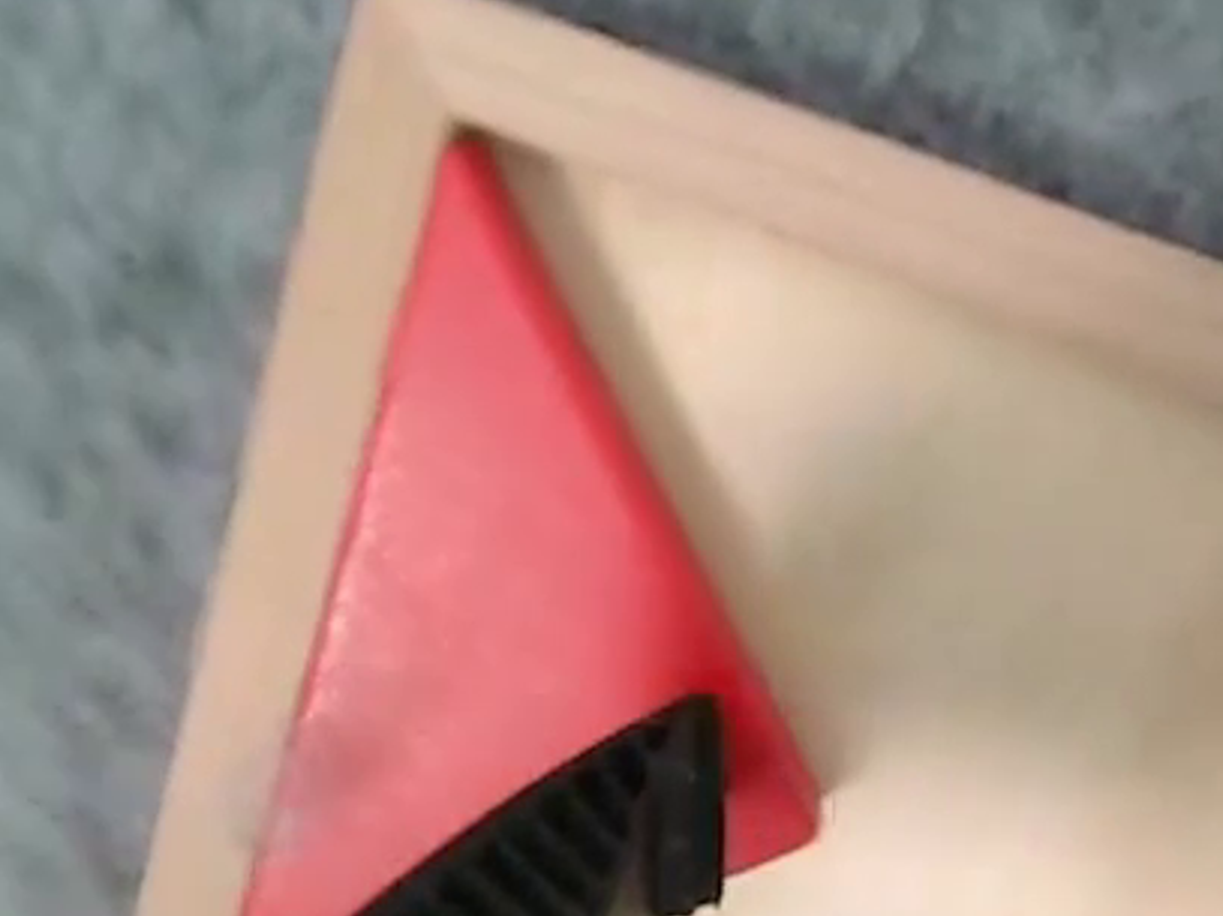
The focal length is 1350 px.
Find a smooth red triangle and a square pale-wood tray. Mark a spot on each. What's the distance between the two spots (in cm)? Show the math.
Smooth red triangle: at (521, 602), depth ~ 12.5 cm
Square pale-wood tray: at (1176, 602), depth ~ 12.8 cm
Offset in the image plane ~ 6.1 cm
Depth offset = 12.8 - 12.5 = 0.3 cm
Distance = sqrt(offset in the image plane**2 + depth offset**2) = sqrt(6.1**2 + 0.3**2) = 6.1 cm
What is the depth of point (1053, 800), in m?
0.134
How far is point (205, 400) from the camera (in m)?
0.126
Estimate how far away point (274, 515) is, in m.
0.122
